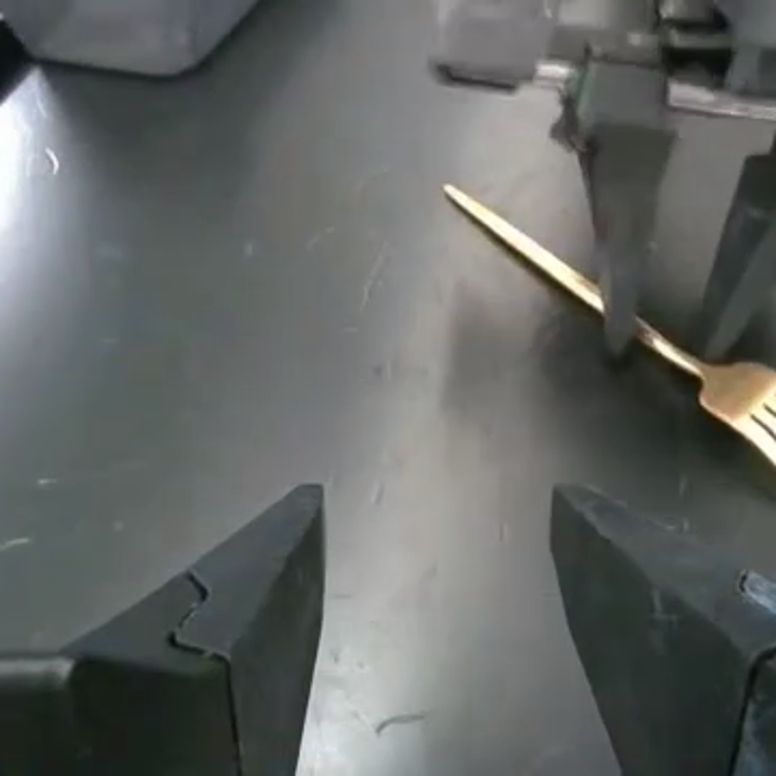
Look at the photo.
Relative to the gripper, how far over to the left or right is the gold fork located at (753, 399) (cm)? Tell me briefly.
Probably 10.3 cm to the right.

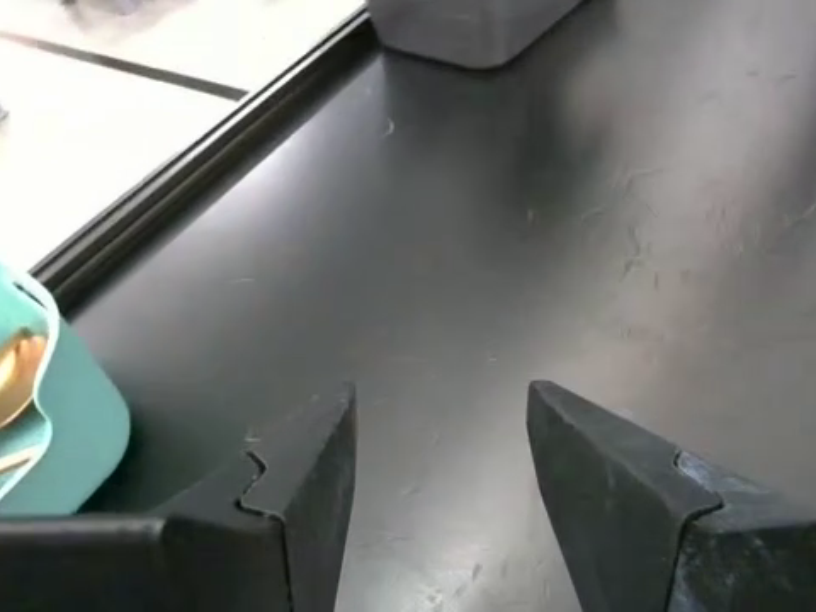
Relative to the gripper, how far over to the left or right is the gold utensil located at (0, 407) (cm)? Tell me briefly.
Probably 20.5 cm to the left.

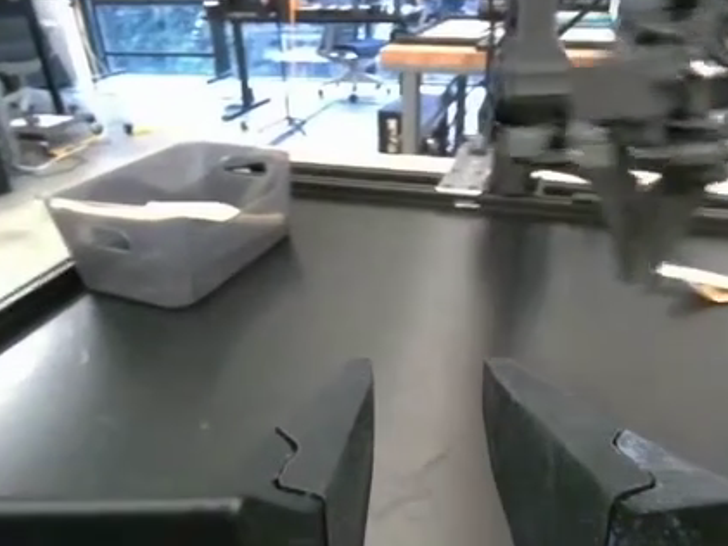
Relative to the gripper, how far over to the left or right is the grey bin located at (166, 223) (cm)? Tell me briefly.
Probably 17.4 cm to the left.

